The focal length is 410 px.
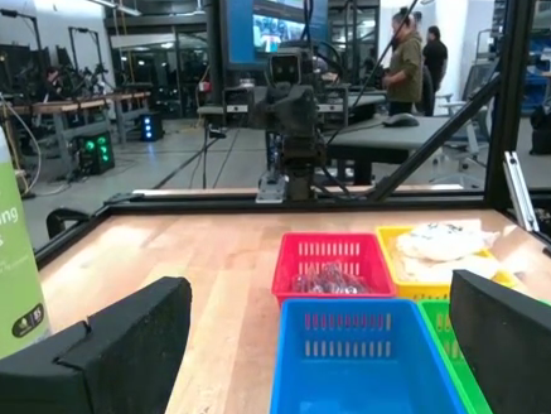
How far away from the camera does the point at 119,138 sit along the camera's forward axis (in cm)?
505.3

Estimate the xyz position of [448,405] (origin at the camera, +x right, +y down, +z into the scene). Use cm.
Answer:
(10.8, 12.5, 25.1)

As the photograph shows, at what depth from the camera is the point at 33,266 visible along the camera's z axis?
39.7 cm

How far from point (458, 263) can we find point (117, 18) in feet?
17.747

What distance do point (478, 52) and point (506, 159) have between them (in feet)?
13.682

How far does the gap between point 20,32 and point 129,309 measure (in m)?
5.093

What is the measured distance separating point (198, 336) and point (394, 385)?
0.196 m

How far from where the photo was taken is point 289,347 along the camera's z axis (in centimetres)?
32.9

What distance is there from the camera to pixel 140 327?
0.249ft

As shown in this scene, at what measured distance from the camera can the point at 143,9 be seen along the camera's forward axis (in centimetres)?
488.7

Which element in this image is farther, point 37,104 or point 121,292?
point 37,104

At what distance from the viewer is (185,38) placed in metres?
4.839

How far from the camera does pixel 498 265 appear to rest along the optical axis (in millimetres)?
408

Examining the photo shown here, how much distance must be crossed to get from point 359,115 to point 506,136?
2.440 feet

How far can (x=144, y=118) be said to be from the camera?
4.801m

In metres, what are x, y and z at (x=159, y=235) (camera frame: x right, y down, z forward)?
(-0.197, 0.048, 0.696)

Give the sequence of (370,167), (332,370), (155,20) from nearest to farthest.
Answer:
(332,370), (370,167), (155,20)

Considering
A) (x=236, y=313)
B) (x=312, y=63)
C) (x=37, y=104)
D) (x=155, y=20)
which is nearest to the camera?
(x=236, y=313)

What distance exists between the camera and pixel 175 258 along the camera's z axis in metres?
0.607

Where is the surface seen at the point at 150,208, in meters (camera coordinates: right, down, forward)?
(-0.248, 0.004, 0.814)

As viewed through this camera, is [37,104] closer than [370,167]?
No

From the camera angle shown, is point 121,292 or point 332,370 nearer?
point 332,370
